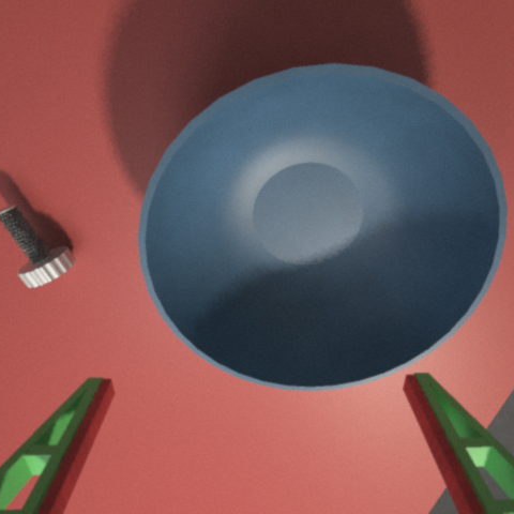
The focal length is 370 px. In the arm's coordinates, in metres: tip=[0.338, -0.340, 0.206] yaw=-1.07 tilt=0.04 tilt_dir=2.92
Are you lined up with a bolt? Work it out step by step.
Bolt: at (34, 250)
Where the gripper would land: (264, 195)
Error right in the picture: about -0.125 m
Error up in the picture: about -0.028 m
Picture right, in the arm's axes = (cos(yaw), sin(yaw)) = (cos(-1.07), sin(-1.07)) = (0.480, -0.877)
Picture up, in the arm's axes = (-sin(yaw), cos(yaw)) = (0.877, 0.480)
Move = error right * picture right + error up * picture up = -0.125 * (0.480, -0.877) + (-0.028) * (0.877, 0.480) = (-0.085, 0.096) m
Goal = tip + move = (0.338, -0.340) + (-0.085, 0.096) = (0.253, -0.244) m
Distance to move = sqrt((-0.085)^2 + 0.096^2) = 0.128 m
Lined up (within 0.02 m)? 0.128 >= 0.02, so no
